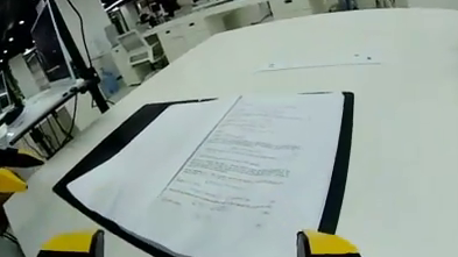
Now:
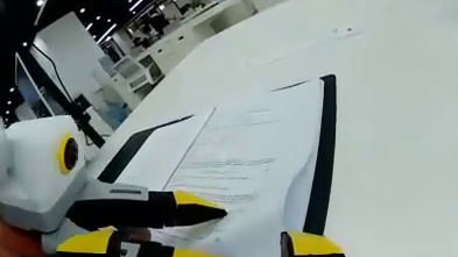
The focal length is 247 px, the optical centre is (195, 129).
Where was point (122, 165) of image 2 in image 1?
[136, 131]
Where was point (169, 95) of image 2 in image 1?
[185, 76]
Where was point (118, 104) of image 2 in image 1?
[113, 74]
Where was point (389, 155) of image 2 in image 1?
[393, 163]
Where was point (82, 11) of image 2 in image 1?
out of view
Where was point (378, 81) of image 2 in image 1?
[388, 107]
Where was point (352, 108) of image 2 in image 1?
[366, 122]
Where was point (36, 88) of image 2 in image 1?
[59, 39]
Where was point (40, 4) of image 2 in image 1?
out of view
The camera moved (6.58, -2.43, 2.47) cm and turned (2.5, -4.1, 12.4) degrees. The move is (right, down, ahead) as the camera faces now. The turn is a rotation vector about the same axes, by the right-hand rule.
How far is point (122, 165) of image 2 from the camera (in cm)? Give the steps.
Same point in image 1: (136, 131)
Lens distortion: small
Corrected for the turn = (136, 131) rotated by (-2.5, 4.1, -12.4) degrees = (157, 152)
Disparity in x = 157 - 122 = 35 px
Pixels from centre = 157 - 195 = -38 px
Depth = (focal length * move right - pixels from centre * move ahead) / disparity = (247 * 6.58 - (-38) * 2.47) / 35 = (1625.26 - (-93.86)) / 35 = 1719.12 / 35 = 49.1 cm
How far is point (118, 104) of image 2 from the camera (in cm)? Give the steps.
Same point in image 1: (113, 74)
Lens distortion: too large to triangulate
Depth: about 414.3 cm
